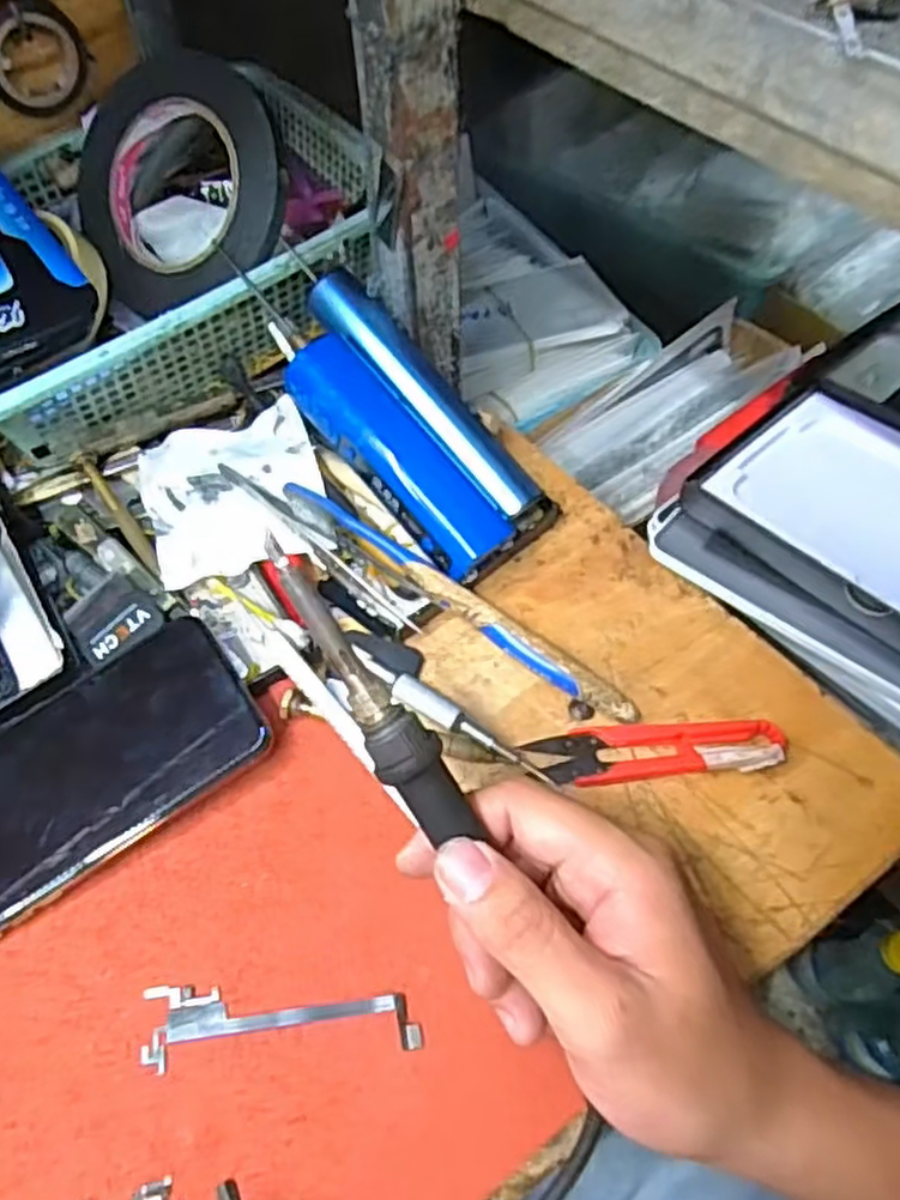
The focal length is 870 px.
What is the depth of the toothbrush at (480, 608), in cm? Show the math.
Opposite edges: (285, 487), (632, 720)
Physical span across the line of sight ≈ 18.6 cm
Span in the image = √((632 − 285)² + (720 − 487)²) = 418 px
Depth = focal length × physical span ÷ span in the image = 870 × 18.6 ÷ 418 = 38.7 cm
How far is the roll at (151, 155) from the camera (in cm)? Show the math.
Opposite edges: (168, 49), (166, 313)
Physical span across the line of sight ≈ 14.0 cm
Span in the image = √((168 − 166)² + (313 − 49)²) = 264 px
Depth = focal length × physical span ÷ span in the image = 870 × 14.0 ÷ 264 = 46.1 cm
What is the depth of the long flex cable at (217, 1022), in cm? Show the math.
Opposite edges: (153, 1030), (422, 1030)
Physical span across the line of sight ≈ 9.9 cm
Span in the image = 422 − 153 = 269 px
Depth = focal length × physical span ÷ span in the image = 870 × 9.9 ÷ 269 = 32.0 cm
